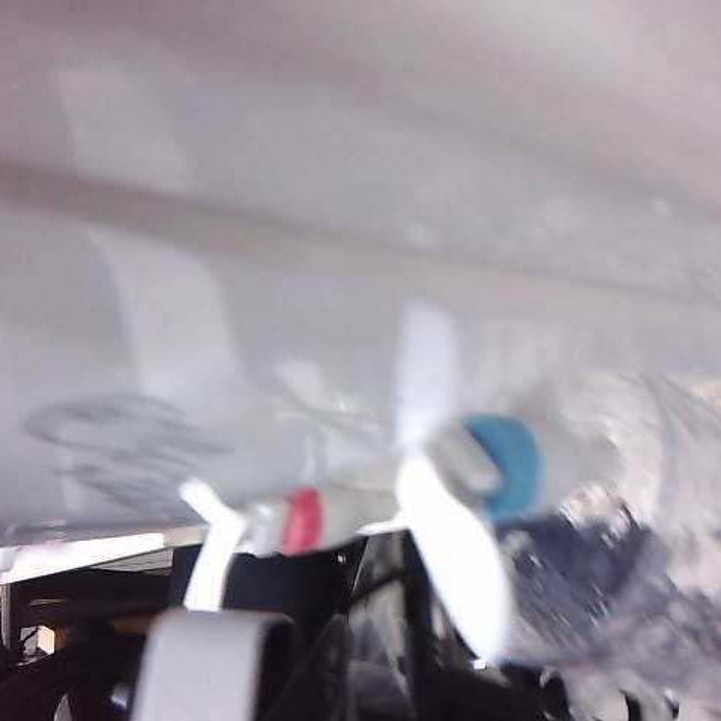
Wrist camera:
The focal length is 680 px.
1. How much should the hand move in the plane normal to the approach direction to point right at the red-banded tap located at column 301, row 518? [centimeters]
left by 3.0 cm; down by 8.5 cm
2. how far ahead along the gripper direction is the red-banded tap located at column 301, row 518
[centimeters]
10.5 cm
